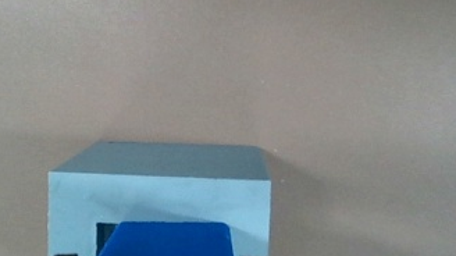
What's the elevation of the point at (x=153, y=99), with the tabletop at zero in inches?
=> approx. 0.0 in
